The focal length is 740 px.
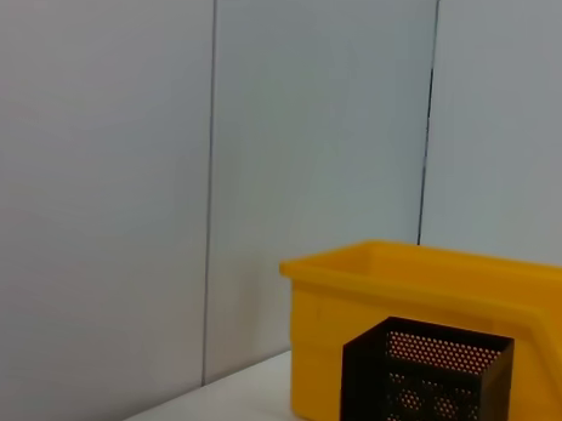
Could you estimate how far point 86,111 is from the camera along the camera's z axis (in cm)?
48.7

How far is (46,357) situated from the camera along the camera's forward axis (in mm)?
485

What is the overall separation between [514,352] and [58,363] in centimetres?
28.9

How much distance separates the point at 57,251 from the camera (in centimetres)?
48.1

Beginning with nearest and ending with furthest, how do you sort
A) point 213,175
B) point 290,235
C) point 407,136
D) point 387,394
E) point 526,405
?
point 387,394 → point 526,405 → point 213,175 → point 290,235 → point 407,136

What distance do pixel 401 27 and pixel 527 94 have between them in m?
0.161

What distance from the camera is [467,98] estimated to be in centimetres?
88.4

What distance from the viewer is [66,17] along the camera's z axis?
1.527 feet

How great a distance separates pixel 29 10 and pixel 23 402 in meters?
0.249

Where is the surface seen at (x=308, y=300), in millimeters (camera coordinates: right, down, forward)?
(20, 64, 524)

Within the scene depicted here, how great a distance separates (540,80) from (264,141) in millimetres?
367

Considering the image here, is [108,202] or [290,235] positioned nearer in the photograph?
[108,202]

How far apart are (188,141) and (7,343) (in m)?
0.204

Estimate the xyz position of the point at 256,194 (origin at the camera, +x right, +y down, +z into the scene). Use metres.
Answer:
(-0.021, -0.014, 0.647)

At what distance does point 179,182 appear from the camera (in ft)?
1.859

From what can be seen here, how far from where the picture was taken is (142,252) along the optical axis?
0.544m

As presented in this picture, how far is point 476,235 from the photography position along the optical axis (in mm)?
896

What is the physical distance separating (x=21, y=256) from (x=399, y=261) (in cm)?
30.5

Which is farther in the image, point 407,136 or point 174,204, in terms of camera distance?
point 407,136

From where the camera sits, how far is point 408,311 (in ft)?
1.575

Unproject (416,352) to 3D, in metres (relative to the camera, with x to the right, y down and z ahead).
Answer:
(0.079, 0.083, 0.437)

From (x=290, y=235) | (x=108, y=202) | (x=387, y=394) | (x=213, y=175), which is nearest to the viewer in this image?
(x=387, y=394)
